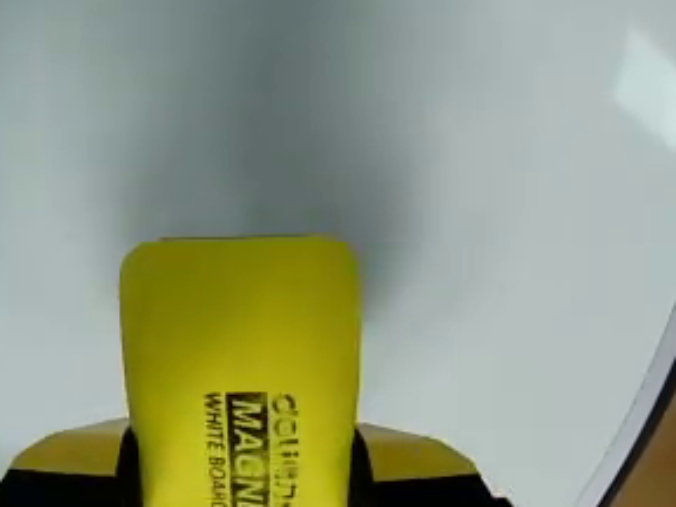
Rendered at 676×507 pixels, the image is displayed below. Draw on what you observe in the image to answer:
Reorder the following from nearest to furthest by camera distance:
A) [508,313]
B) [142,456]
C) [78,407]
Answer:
[142,456], [78,407], [508,313]

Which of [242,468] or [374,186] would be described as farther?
[374,186]

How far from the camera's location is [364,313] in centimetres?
18.0

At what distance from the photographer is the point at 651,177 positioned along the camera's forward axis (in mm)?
198

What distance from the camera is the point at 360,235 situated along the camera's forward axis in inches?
6.91

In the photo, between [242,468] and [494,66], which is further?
[494,66]

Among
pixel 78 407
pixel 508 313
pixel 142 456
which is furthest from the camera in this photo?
pixel 508 313

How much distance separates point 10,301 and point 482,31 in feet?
0.70

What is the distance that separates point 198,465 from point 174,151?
11.0cm

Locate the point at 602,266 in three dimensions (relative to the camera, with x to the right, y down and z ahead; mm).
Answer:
(116, 8, 195)

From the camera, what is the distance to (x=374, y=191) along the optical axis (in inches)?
6.91

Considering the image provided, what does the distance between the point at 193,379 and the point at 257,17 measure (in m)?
0.13

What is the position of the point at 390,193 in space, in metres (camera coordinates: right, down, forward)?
(0.019, -0.021, 0.176)

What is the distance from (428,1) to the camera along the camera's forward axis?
17.5cm

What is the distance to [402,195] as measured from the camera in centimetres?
17.7

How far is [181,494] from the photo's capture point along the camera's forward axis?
3.65 inches

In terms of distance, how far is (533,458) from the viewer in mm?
197

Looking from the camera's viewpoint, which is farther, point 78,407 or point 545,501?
point 545,501

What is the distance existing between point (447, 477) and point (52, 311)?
0.15m

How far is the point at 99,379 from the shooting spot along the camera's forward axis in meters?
0.16

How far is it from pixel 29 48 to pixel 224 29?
0.08 metres

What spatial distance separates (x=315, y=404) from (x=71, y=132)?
13.1 cm

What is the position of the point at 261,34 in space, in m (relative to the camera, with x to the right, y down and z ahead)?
(-0.026, -0.079, 0.165)
